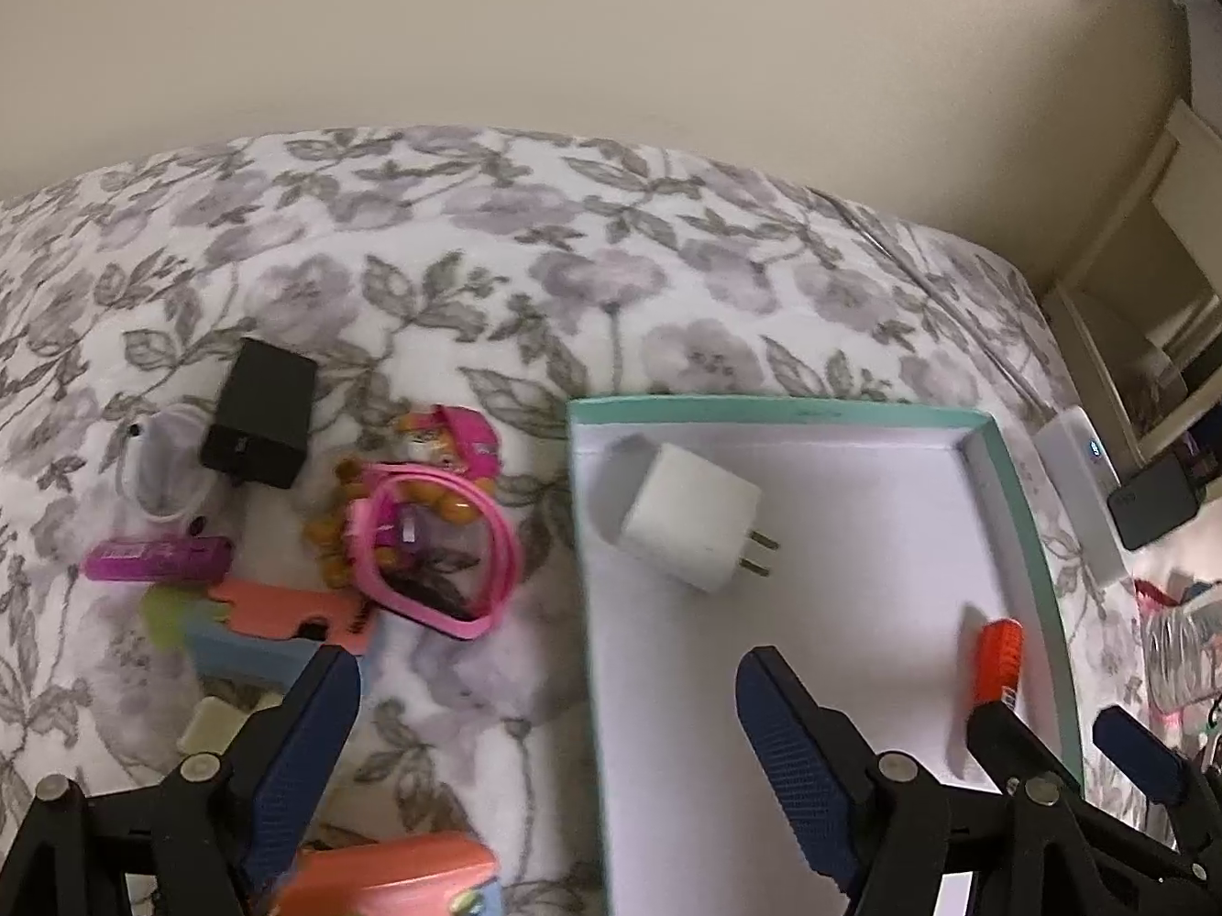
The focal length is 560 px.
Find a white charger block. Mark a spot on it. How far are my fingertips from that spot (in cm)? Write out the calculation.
Where the fingertips would meet: at (543, 650), depth ≈ 13.1 cm
White charger block: at (691, 516), depth ≈ 19.2 cm
Ahead = object depth − fingertip depth = 19.2 − 13.1 = 6.1 cm
Right of the fingertips ≈ 5.1 cm
Down from the fingertips ≈ -3.0 cm
Total distance = √(ahead² + right² + down²) = √(6.1² + 5.1² + (-3.0)²) = 8.5 cm
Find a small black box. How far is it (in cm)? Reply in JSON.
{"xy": [263, 409], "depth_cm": 19.5}
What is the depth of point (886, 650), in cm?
20.0
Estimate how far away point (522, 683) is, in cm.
19.2
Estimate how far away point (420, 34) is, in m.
0.289
